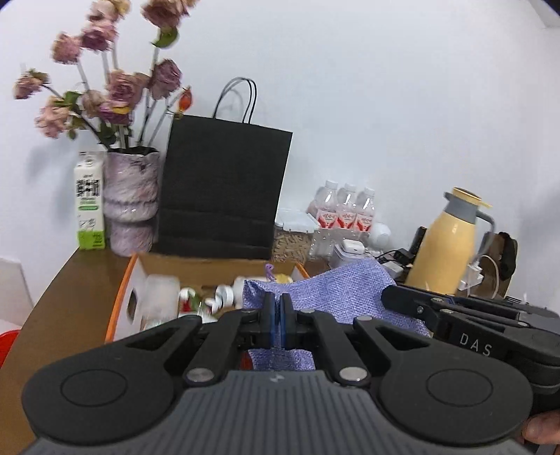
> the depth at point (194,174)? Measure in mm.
roughly 501 millimeters
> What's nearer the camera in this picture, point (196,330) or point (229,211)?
point (196,330)
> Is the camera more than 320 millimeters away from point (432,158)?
yes
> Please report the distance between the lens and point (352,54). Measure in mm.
roughly 545 millimeters
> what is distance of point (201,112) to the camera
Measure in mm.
roughly 541 millimeters
